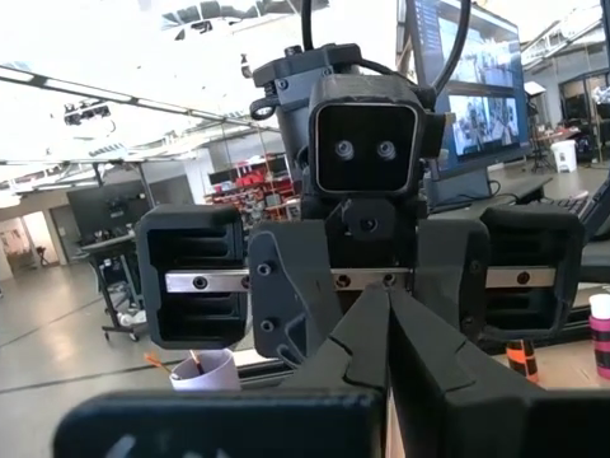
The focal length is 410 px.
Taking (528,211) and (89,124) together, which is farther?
(89,124)

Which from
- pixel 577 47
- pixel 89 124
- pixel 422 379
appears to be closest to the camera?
pixel 422 379

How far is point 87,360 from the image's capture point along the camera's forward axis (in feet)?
12.070

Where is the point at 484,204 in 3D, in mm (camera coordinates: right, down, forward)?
(461, -64, 1013)

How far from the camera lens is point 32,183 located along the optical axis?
5.508 metres

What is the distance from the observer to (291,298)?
0.164 metres

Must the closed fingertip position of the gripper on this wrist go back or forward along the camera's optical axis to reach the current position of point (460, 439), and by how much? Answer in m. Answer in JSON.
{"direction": "back", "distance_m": 0.055}

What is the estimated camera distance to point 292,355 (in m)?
0.167

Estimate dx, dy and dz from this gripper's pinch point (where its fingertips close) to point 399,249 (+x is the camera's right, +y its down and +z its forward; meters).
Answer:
(0.020, -0.011, 0.071)

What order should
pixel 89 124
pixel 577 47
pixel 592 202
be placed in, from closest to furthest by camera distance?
pixel 592 202
pixel 577 47
pixel 89 124

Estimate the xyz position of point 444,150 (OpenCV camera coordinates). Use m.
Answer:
(0.308, -0.173, 0.884)

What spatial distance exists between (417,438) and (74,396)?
359.7 cm

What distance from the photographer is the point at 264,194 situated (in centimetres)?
557.8

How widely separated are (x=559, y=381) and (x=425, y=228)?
46.7cm

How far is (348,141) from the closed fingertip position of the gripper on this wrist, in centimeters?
8.7

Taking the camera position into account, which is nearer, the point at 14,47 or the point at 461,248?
the point at 461,248

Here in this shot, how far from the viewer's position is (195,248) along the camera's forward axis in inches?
7.22

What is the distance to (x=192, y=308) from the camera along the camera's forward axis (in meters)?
0.193

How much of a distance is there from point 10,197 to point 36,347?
2.112m

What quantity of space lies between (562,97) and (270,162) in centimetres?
381.3

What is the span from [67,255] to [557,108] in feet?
21.430

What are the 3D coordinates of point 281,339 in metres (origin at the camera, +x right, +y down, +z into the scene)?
(-0.009, 0.044, 0.168)

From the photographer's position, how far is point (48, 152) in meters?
5.422

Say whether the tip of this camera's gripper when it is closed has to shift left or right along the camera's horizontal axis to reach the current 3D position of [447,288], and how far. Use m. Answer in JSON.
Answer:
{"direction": "right", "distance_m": 0.030}

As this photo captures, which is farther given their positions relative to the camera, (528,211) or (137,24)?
(137,24)

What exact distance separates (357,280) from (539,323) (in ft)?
0.295

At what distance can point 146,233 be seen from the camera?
6.73 inches
